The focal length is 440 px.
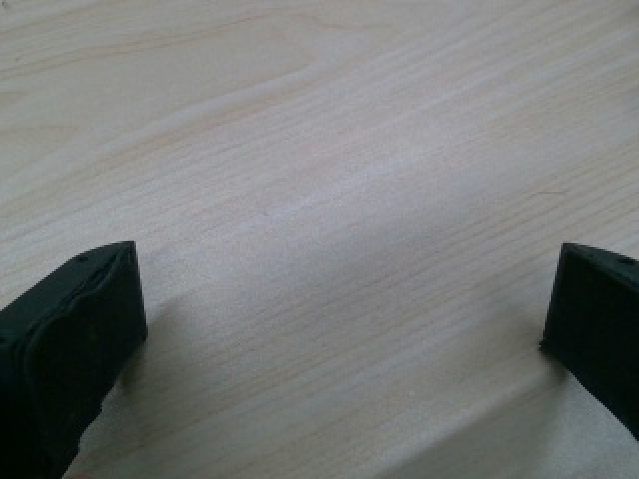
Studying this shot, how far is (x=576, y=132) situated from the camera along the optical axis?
0.413ft

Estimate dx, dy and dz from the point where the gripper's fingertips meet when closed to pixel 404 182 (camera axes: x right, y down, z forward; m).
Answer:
(0.017, -0.023, 0.003)

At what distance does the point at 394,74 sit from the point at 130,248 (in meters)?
0.10

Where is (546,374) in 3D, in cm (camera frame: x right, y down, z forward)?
(4.9, 2.9, 9.6)

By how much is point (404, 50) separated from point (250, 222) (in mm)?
77

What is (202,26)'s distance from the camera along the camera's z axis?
14.3cm

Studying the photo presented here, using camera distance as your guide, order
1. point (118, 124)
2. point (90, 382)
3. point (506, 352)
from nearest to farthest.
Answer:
1. point (90, 382)
2. point (506, 352)
3. point (118, 124)

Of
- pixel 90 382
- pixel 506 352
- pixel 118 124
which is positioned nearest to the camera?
pixel 90 382

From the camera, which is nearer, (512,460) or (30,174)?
(512,460)

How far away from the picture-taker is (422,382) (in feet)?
0.31

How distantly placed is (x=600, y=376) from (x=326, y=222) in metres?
0.07

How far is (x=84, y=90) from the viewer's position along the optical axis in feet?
0.43

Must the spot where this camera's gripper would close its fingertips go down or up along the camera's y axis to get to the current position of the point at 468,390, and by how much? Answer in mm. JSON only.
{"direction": "down", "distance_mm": 25}

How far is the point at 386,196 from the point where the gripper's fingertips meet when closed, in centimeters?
2.2

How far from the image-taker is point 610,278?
72 millimetres

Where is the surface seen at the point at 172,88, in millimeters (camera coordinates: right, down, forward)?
(-45, -46, 131)

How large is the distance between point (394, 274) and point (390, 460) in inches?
1.59

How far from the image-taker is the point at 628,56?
0.14 metres

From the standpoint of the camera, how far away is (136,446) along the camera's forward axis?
8.8 cm

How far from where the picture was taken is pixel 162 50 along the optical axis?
0.14 metres

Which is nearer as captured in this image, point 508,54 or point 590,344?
point 590,344

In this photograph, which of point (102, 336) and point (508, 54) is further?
point (508, 54)

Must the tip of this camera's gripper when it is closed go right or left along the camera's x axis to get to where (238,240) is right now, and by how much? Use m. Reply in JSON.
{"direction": "left", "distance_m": 0.026}

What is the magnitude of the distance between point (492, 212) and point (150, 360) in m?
0.09

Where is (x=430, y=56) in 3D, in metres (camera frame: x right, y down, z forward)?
(0.035, -0.058, 0.139)

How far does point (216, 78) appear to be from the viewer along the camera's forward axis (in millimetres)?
133
